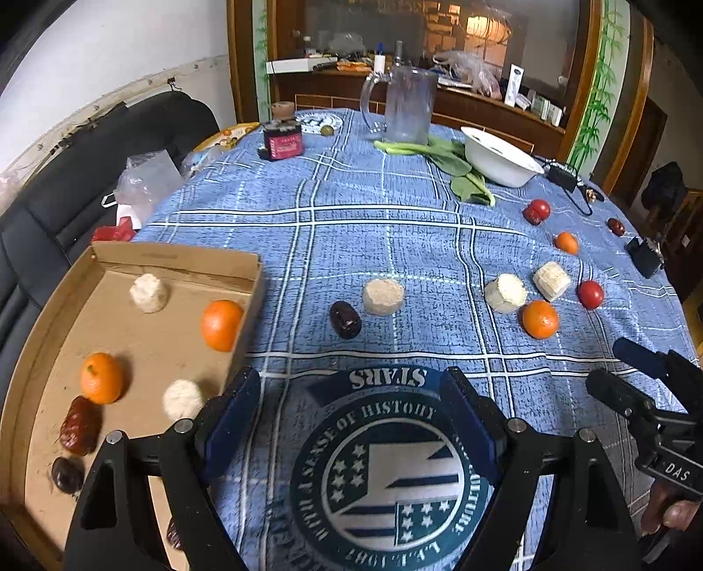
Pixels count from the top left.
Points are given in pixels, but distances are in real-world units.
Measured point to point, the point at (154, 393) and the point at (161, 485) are 6 cm apart.
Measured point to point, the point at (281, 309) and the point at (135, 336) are 13 cm apart.
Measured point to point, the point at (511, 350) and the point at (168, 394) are 24 cm apart.
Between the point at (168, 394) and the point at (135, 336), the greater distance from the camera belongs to the point at (135, 336).
